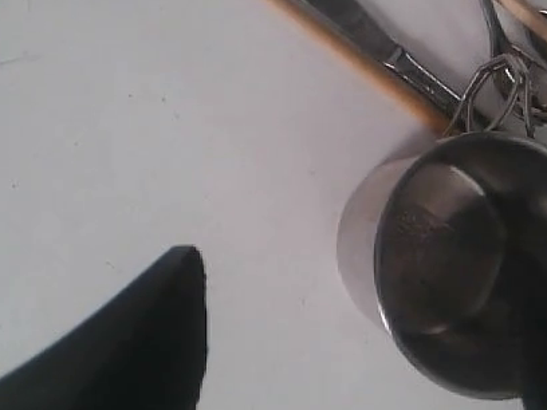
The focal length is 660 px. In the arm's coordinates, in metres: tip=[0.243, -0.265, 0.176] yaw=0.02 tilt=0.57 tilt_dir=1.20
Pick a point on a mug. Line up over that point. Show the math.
Mug: at (494, 256)
Where the gripper would land: (264, 256)
Offset right in the picture ~ 0.099 m
Offset up in the picture ~ -0.001 m
Picture right, in the arm's axes = (cos(yaw), sin(yaw)) = (cos(0.02), sin(0.02)) = (1.000, 0.020)
Picture up, in the arm's axes = (-sin(yaw), cos(yaw)) = (-0.020, 1.000)
Move = offset right * picture right + offset up * picture up = 0.099 * (1.000, 0.020) + (-0.001) * (-0.020, 1.000) = (0.099, 0.001) m
Target = tip + move = (0.243, -0.265) + (0.099, 0.001) = (0.342, -0.264) m
Length of the move = sqrt(0.099**2 + 0.001**2) = 0.099 m
Lined up before moving (within 0.02 m)? 0.099 >= 0.02, so no
